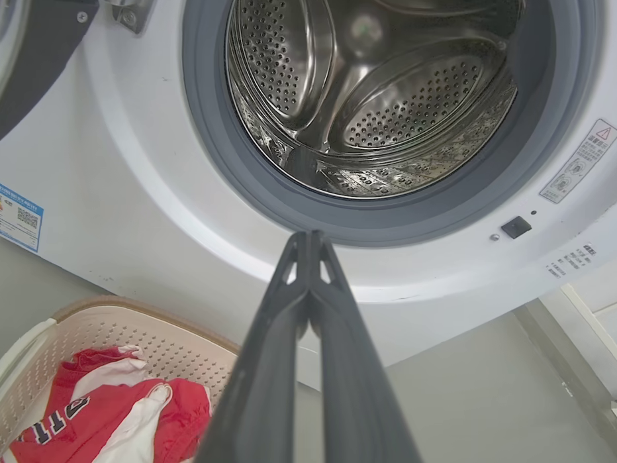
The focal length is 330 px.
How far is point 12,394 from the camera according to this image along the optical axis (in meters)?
0.333

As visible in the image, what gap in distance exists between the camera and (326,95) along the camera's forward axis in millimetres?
671

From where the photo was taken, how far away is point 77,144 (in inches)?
13.28

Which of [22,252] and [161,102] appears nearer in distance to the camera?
[161,102]

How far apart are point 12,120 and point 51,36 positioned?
0.074 m

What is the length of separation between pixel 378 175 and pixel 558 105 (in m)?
0.450

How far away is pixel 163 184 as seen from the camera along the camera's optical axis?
0.376 m

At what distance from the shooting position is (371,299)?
0.428 meters

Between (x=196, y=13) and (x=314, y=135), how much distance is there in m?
0.477

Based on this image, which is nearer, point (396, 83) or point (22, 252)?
point (22, 252)

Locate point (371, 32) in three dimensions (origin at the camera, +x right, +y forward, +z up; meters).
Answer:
(0.115, 0.589, 0.369)

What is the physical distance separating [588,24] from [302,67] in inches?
20.13

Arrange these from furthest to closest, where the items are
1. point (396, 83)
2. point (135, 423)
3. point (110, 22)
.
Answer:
point (396, 83), point (135, 423), point (110, 22)

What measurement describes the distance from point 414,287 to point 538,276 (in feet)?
0.454

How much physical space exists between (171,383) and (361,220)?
33.8 centimetres

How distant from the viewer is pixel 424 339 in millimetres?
469

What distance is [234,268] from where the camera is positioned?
0.424 m

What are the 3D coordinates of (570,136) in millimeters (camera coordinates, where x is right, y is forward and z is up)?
(233, 278, 84)

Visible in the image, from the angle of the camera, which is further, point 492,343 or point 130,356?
point 492,343

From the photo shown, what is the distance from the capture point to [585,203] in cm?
30.9

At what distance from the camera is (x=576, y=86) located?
0.248 metres

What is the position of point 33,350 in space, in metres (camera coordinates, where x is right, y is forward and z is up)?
(-0.286, 0.336, -0.123)

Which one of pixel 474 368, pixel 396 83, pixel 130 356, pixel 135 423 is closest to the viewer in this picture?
pixel 135 423
